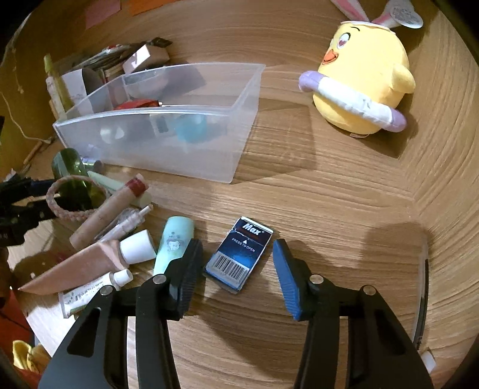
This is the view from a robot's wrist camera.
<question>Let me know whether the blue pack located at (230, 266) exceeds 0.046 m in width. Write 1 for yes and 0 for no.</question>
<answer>0</answer>
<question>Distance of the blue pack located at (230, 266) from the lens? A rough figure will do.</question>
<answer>12 cm</answer>
